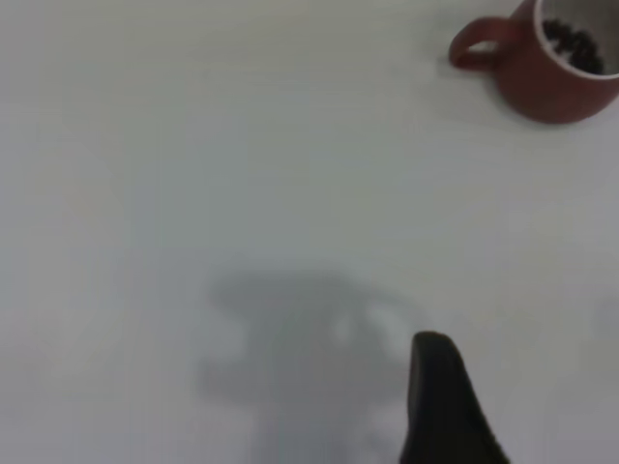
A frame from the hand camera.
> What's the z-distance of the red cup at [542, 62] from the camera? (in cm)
It's 36.4 centimeters away.
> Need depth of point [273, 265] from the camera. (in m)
0.409 meters, roughly.
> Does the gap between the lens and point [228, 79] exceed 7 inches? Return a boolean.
True
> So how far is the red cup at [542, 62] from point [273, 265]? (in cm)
~21.4 centimeters
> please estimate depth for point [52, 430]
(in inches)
It's about 15.8 inches away.
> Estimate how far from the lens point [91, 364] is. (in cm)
Its depth is about 40.4 centimeters.
